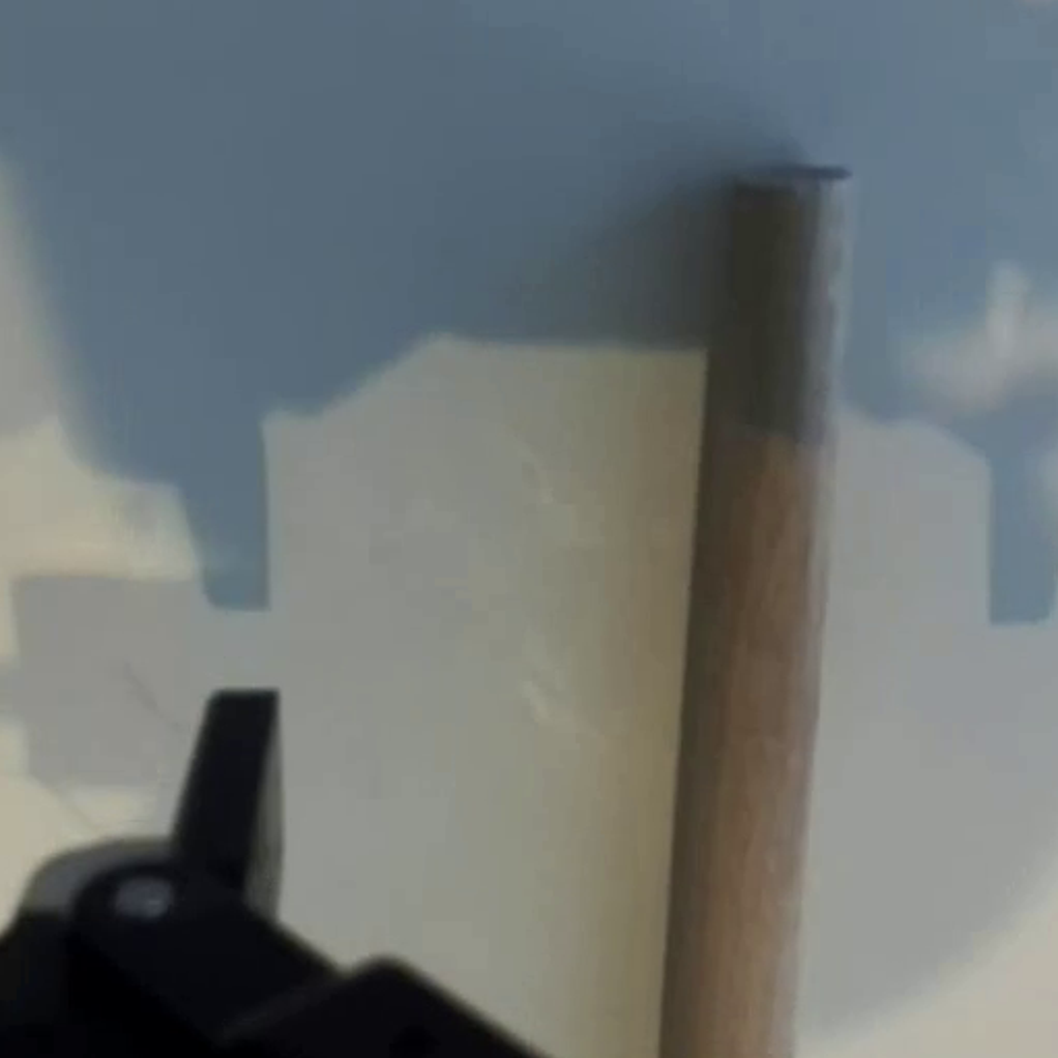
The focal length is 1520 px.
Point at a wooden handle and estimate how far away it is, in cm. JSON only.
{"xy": [762, 549], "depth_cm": 17.1}
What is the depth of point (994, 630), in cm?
18.5
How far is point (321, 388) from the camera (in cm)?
17.2
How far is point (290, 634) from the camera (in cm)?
18.4
